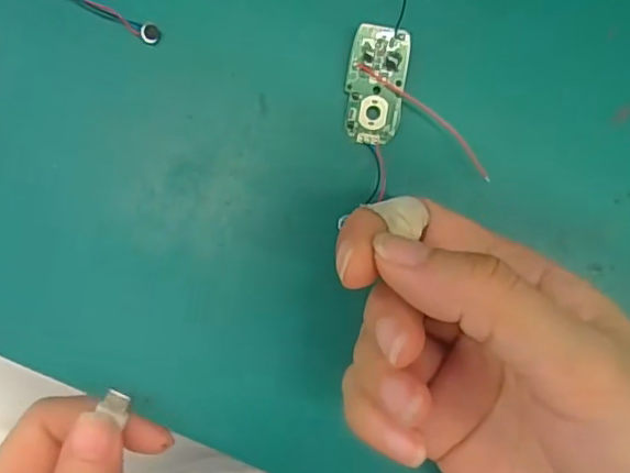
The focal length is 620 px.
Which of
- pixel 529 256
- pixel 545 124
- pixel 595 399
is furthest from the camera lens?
pixel 545 124

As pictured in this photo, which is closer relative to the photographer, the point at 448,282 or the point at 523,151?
the point at 448,282

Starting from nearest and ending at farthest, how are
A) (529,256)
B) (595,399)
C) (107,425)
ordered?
(595,399), (529,256), (107,425)

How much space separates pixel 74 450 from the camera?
0.201 meters

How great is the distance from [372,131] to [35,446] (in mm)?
152

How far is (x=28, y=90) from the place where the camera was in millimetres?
211

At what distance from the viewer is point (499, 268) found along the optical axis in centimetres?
15.3

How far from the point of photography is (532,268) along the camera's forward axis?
0.566 ft

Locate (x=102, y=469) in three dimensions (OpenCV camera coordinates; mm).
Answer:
(-69, 75, 202)

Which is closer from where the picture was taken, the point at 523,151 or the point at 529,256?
the point at 529,256

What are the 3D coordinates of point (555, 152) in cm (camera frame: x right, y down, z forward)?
(13.1, -4.6, 34.1)

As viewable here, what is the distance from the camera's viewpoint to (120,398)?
8.21 inches

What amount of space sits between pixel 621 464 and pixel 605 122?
231 millimetres

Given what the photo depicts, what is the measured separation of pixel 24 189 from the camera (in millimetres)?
213

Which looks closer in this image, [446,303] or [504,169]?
[446,303]

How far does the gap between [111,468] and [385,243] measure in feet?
0.394

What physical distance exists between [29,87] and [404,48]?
12.7 centimetres

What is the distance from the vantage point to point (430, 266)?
15.5 cm

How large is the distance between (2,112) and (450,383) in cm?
17.1

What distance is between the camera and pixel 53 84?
21.0cm

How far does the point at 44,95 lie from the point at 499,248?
0.157 m

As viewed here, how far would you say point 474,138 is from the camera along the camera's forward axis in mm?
363

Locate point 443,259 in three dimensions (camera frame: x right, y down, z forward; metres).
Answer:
(0.032, 0.006, 0.155)
